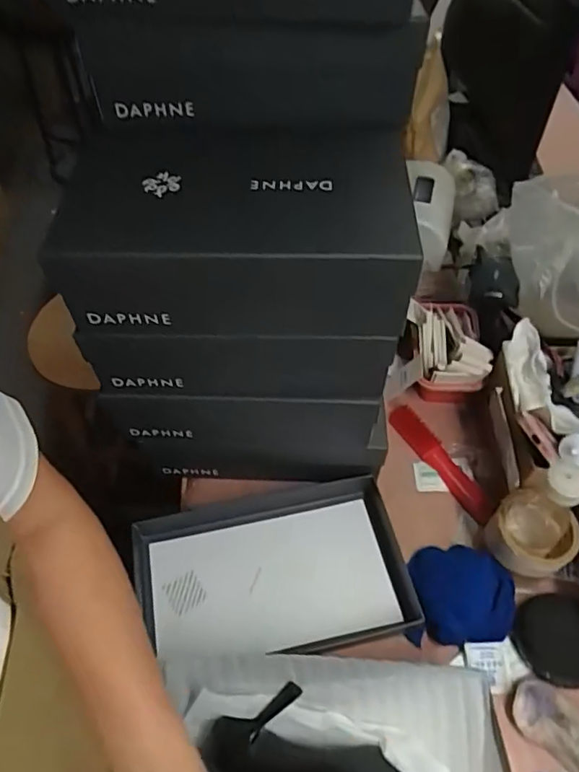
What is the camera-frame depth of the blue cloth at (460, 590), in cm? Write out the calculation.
Edge pixels: (414, 589), (514, 589)
Actual size across the line of sight ≈ 11.3 cm
Apparent size = 514 - 414 = 100 px
Focal length ≈ 550 px
Depth = focal length × actual size / apparent size = 550 × 11.3 / 100 = 62.1 cm
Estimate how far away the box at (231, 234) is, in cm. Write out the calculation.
Edge pixels: (44, 241), (421, 246)
Actual size across the line of sight ≈ 35.2 cm
Apparent size = √((421 - 44)² + (246 - 241)²) = 377 px
Depth = focal length × actual size / apparent size = 550 × 35.2 / 377 = 51.4 cm
